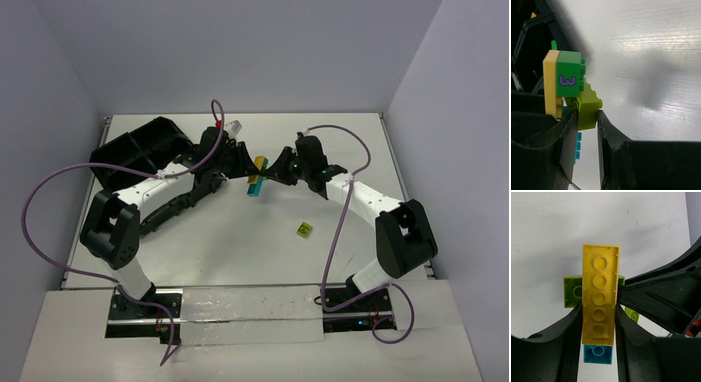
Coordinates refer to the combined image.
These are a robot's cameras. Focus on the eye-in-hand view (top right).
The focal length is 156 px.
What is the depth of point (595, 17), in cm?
28.9
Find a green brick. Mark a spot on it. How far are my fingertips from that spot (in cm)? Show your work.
Where the fingertips would meet: pixel (587, 113), depth ~ 14.9 cm
Green brick: pixel (569, 70), depth ~ 12.6 cm
Forward = object depth - fingertip depth = 12.6 - 14.9 = -2.3 cm
Right of the fingertips ~ -1.4 cm
Down from the fingertips ~ -3.7 cm
Distance = sqrt(forward**2 + right**2 + down**2) = sqrt((-2.3)**2 + (-1.4)**2 + (-3.7)**2) = 4.6 cm
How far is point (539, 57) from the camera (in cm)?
41.1
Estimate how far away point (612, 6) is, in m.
0.26
